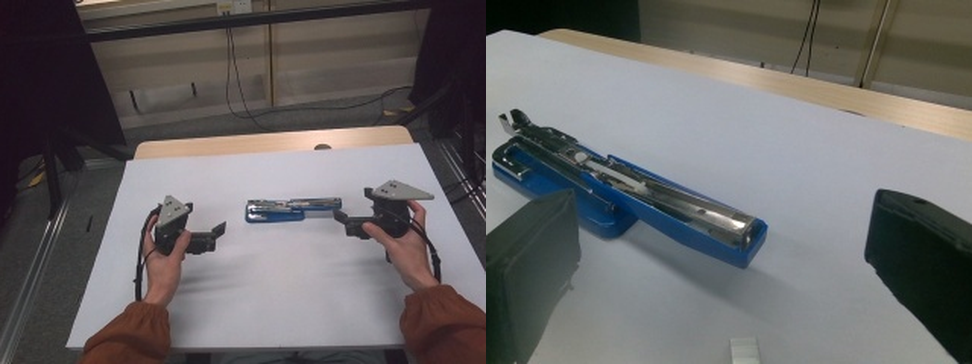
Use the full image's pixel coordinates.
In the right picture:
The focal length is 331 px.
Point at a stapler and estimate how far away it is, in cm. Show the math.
Position in the image: (629, 195)
Edges: (604, 237), (637, 165)
Apparent size = sqrt((637 - 604)**2 + (237 - 165)**2) = 79 px
True size ~ 4.8 cm
Distance from the camera = focal length * true size / apparent size = 331 * 4.8 / 79 = 20.1 cm
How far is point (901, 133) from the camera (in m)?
0.273
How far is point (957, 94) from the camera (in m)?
1.170
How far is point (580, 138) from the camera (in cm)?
28.7
